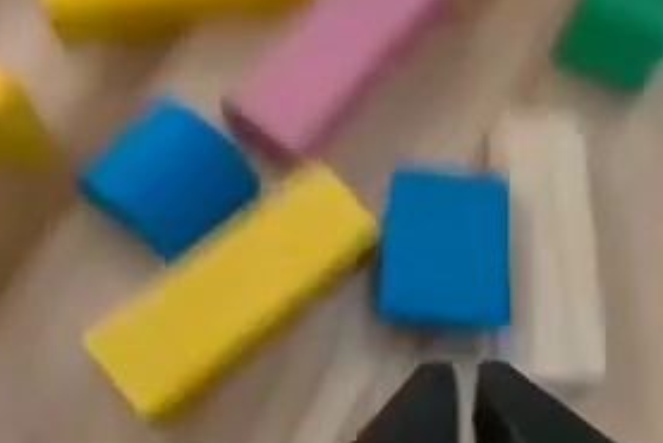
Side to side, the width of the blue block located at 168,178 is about 3.1 centimetres.
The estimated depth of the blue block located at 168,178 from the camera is 18.7 centimetres.
